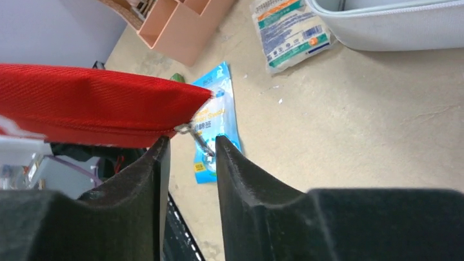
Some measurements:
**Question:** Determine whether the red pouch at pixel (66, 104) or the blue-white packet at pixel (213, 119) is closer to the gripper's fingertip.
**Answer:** The red pouch.

